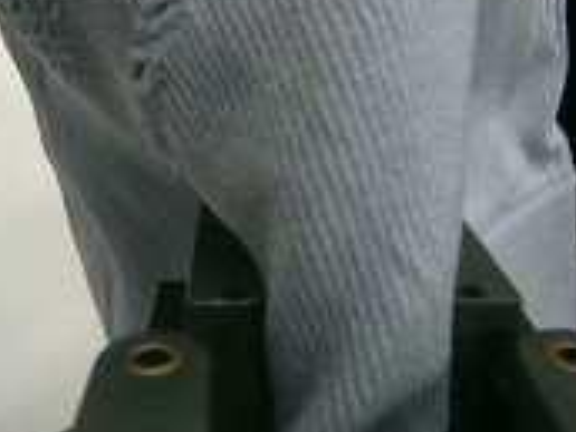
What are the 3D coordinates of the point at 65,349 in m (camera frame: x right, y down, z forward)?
(-0.097, 0.058, 0.314)

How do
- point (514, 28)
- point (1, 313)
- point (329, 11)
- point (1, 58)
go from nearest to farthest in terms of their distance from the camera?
point (329, 11)
point (514, 28)
point (1, 313)
point (1, 58)

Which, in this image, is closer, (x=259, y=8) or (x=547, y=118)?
(x=259, y=8)

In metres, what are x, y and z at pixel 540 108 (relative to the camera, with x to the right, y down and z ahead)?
(0.042, -0.018, 0.122)

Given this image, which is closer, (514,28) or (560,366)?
(560,366)

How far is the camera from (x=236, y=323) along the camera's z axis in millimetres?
81

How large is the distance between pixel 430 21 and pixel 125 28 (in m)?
0.032

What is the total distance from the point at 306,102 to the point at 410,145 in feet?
0.038

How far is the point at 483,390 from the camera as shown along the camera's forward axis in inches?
3.23

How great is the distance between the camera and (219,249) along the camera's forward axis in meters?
0.091

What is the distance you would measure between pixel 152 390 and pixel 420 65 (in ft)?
0.136

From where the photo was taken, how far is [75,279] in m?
0.342

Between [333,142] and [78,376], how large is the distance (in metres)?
0.264

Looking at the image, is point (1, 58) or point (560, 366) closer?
point (560, 366)

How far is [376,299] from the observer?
0.075m

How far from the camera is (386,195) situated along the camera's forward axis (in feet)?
0.243

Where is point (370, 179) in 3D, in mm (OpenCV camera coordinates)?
(8, -4, 74)

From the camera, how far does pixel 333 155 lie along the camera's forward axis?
73mm

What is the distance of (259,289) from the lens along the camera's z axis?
0.271 feet

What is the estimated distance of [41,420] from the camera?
0.286m

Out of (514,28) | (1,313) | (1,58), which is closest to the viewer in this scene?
(514,28)

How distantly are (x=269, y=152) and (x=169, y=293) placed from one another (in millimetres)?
31

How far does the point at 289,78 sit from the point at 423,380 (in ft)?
0.113
